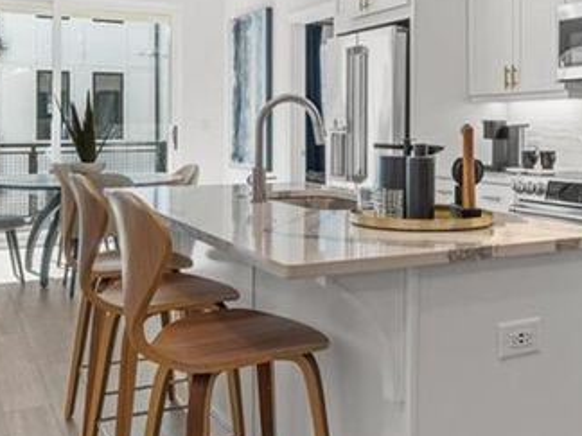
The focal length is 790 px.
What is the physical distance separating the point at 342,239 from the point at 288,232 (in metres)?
0.19

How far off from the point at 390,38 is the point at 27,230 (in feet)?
15.4

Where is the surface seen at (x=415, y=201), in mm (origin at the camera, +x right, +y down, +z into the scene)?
(325, -44, 2005)

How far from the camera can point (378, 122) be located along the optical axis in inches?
187

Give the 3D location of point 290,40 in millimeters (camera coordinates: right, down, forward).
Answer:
(11, -1546, 6763)

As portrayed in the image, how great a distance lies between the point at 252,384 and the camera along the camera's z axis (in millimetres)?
2800

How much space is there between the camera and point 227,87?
8.13 metres

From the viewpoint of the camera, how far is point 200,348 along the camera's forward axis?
6.18ft

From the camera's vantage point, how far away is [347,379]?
2026 mm

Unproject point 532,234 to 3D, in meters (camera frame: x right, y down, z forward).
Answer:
(0.59, 0.04, 1.89)

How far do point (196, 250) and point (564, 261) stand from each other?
59.0 inches

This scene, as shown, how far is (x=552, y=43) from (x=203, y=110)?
472cm

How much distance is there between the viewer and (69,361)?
13.4ft

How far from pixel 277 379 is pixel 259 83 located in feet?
17.1

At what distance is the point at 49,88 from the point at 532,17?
498cm

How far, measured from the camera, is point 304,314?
2.29m

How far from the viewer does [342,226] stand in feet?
6.78

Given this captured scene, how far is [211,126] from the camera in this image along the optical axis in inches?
321
